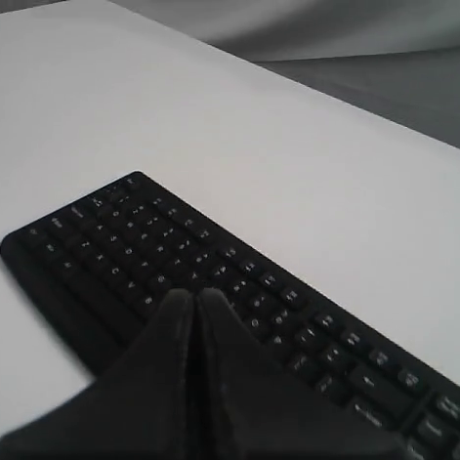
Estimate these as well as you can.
### What is the fingertip distance to the keyboard @ (96, 264)?
approximately 24.1cm

